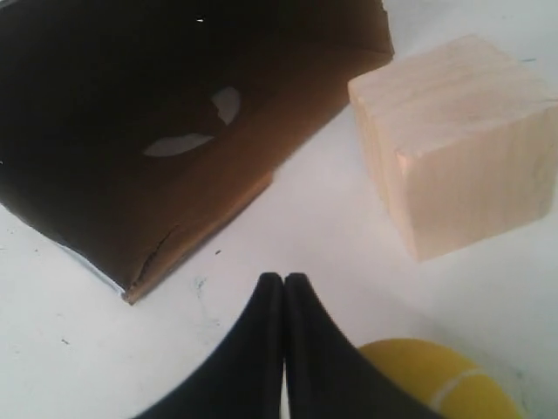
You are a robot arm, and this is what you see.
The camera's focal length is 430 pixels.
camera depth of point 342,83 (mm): 295
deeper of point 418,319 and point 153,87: point 153,87
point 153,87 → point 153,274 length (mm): 214
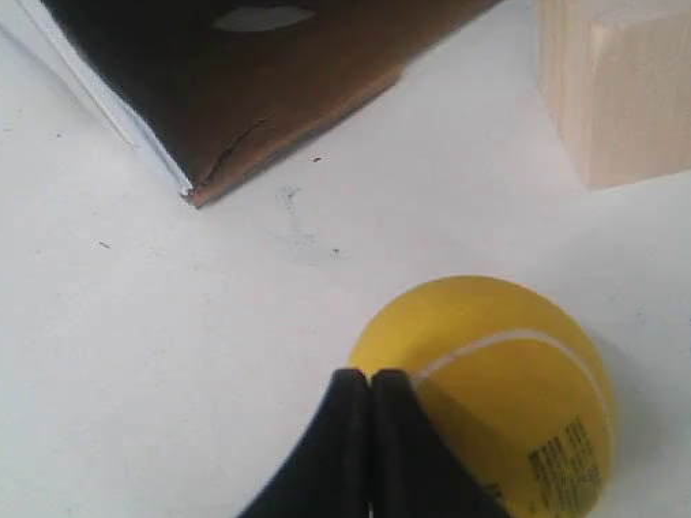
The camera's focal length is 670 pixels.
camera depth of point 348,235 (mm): 226
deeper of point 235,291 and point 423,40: point 423,40
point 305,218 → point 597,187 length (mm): 98
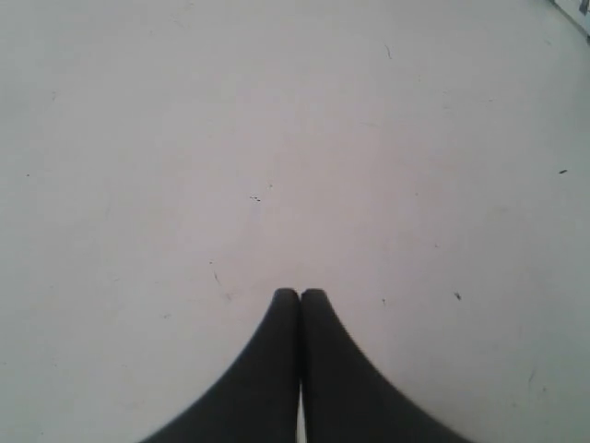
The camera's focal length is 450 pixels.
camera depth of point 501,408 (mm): 209
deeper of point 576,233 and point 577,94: point 577,94
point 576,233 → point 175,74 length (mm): 356
